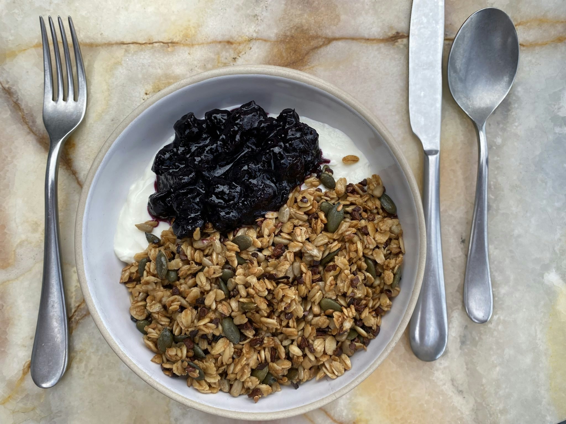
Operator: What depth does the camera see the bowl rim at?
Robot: The distance from the camera to the bowl rim comes out to 27.1cm.
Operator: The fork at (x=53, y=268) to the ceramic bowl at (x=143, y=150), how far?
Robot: Straight-line distance, the fork at (x=53, y=268) to the ceramic bowl at (x=143, y=150): 8.1cm.
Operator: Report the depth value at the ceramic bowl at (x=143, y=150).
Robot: The depth of the ceramic bowl at (x=143, y=150) is 28.9cm.
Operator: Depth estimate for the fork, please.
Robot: The image puts the fork at a depth of 29.1cm.
